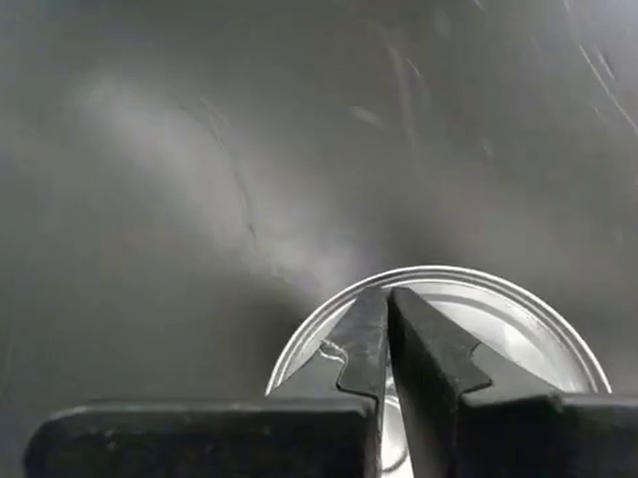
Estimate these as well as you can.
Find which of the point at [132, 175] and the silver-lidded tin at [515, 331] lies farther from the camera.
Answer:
the point at [132, 175]
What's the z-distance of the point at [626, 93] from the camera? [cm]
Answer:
12.6 cm
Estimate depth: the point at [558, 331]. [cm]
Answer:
12.4 cm
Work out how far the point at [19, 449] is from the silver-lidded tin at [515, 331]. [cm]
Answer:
17.3 cm
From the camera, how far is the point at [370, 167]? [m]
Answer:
0.140 m
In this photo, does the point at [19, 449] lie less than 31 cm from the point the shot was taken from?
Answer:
yes
